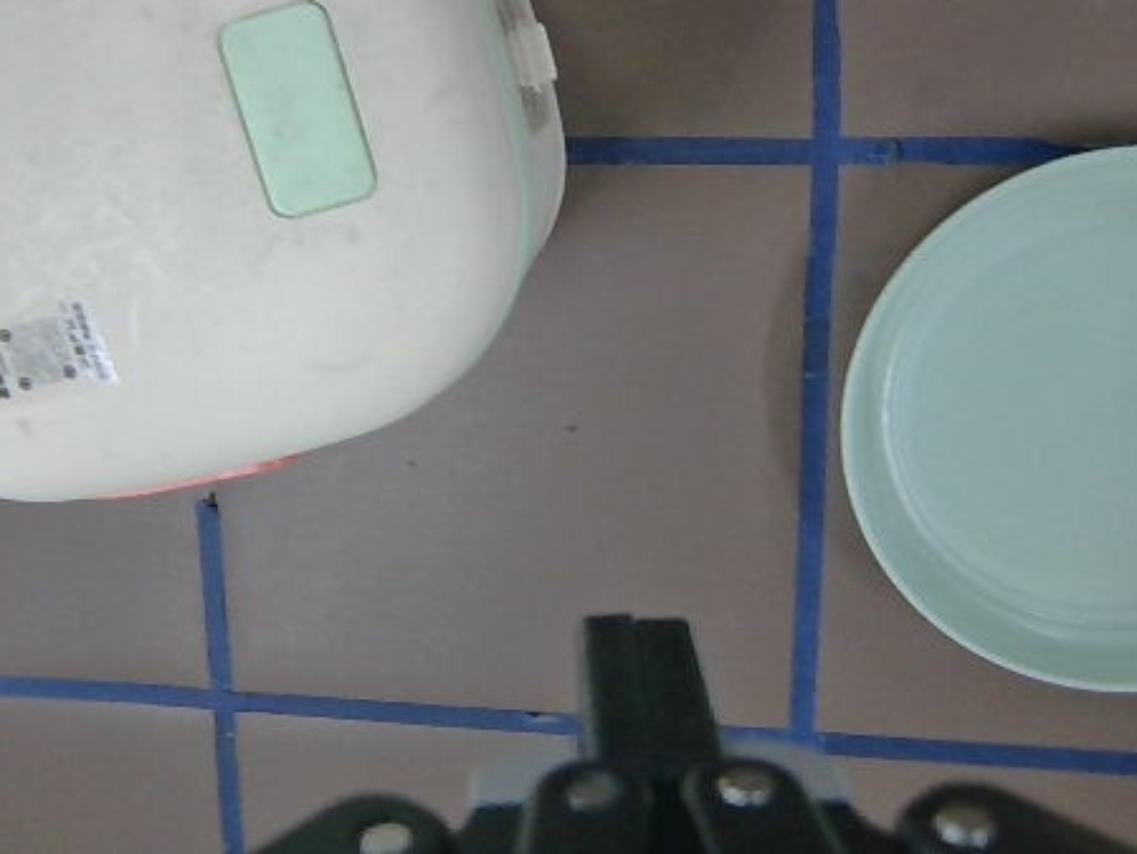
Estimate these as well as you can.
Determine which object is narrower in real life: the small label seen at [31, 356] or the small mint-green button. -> small label
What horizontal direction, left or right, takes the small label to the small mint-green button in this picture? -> right
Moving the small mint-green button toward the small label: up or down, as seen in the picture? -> down
